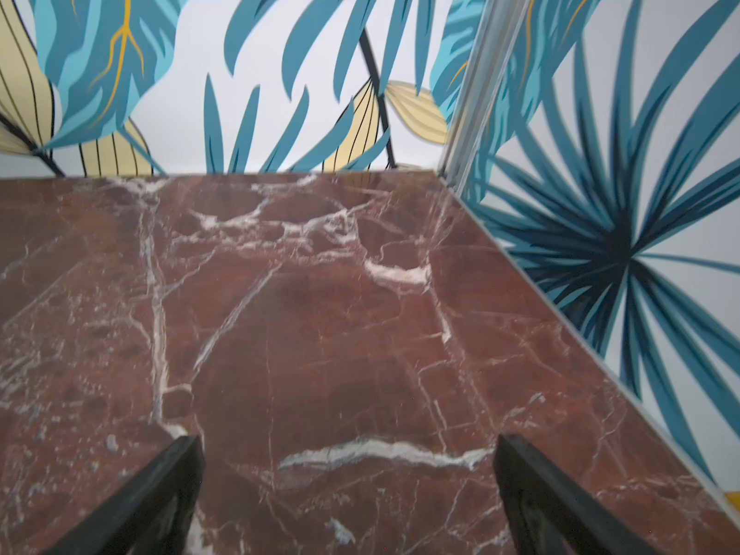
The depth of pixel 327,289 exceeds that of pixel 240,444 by 0.09m.
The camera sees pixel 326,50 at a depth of 0.37m.
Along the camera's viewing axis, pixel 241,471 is 0.17m out.
